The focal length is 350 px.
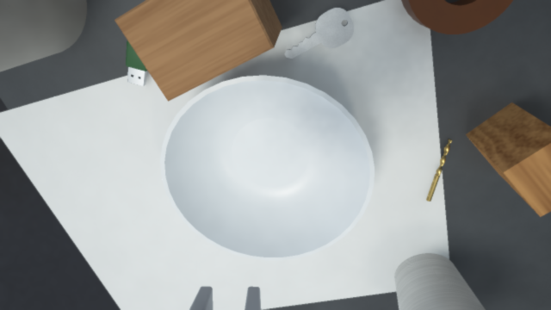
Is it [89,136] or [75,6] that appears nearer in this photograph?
[75,6]

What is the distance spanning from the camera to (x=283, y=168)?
10.97 inches

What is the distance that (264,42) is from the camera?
16.7cm

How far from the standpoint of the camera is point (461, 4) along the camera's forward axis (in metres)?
0.205

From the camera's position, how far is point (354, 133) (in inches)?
8.85

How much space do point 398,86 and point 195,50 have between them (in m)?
0.146

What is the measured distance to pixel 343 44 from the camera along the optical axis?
23.2 centimetres

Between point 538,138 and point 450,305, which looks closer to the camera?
point 538,138

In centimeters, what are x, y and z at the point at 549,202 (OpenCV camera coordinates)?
(17.1, 3.0, 21.7)

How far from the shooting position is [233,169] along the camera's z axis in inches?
11.11

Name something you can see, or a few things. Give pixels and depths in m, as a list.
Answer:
- plug [135,67]: 0.245 m
- key [326,32]: 0.229 m
- block [197,38]: 0.169 m

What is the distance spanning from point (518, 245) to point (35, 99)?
0.419 metres

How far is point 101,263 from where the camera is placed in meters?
0.350

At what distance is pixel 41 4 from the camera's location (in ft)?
0.638

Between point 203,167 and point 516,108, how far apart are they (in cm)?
22.8

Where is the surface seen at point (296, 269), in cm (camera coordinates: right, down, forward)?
(2.0, 11.1, 33.5)

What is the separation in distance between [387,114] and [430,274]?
0.141 metres

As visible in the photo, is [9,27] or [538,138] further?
[538,138]
